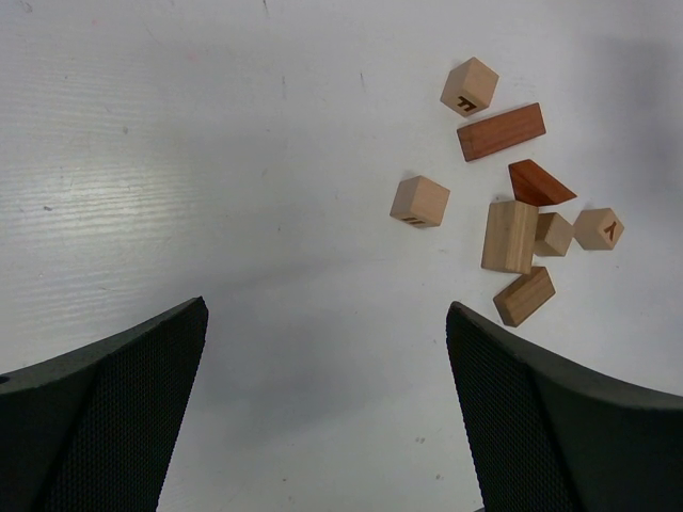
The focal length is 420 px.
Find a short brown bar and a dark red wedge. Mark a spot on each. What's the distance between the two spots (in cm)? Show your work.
Short brown bar: pixel (524, 296), depth: about 37.6 cm
Dark red wedge: pixel (539, 184), depth: about 36.8 cm
Difference across the image: about 10.1 cm
Depth difference = 37.6 - 36.8 = 0.8 cm
Total distance = sqrt(difference across the image^2 + depth difference^2) = sqrt(10.1^2 + 0.8^2) = 10.1 cm
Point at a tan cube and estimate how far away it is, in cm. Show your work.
Pixel: (470, 86)
Edges: (448, 76), (492, 98)
Size in the image = sqrt((492 - 448)^2 + (98 - 76)^2) = 49 px
Actual size: about 4.1 cm
Depth = focal length * actual size / size in the image = 420 * 4.1 / 49 = 35.1 cm
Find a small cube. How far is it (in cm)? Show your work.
Pixel: (553, 234)
Edges: (551, 256), (557, 214)
Size in the image = sqrt((557 - 551)^2 + (256 - 214)^2) = 42 px
Actual size: about 3.9 cm
Depth = focal length * actual size / size in the image = 420 * 3.9 / 42 = 39.0 cm
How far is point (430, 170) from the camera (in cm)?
34.9
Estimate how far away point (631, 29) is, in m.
0.450
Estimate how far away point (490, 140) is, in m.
0.357
